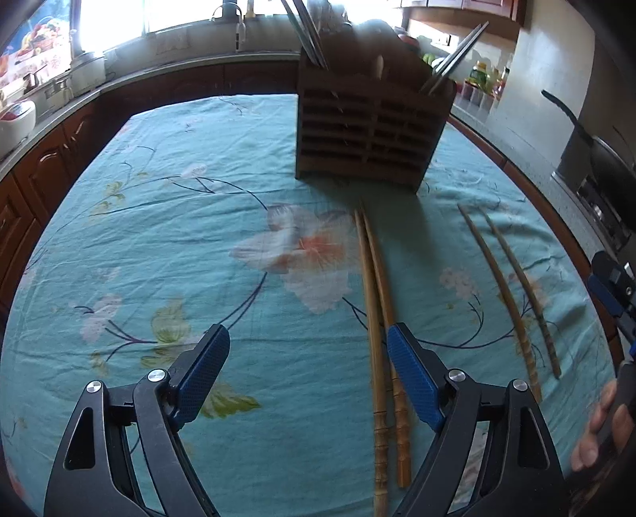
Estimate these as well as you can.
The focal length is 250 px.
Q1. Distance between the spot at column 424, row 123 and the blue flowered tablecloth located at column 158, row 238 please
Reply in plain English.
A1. I get 263 mm.

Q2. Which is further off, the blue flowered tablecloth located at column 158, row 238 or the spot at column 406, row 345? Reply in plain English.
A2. It would be the blue flowered tablecloth located at column 158, row 238.

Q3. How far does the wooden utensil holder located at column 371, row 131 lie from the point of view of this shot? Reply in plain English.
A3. It's about 202 mm away.

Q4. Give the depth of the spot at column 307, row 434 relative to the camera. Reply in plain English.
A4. Roughly 108 mm from the viewpoint.

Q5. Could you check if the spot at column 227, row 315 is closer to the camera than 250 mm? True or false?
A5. True

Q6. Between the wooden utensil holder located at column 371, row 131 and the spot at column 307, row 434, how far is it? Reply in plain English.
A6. About 242 mm, straight-line.

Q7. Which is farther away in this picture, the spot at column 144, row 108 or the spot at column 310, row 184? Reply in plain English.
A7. Farther: the spot at column 144, row 108

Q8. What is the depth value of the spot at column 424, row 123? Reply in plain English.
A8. Around 188 mm.

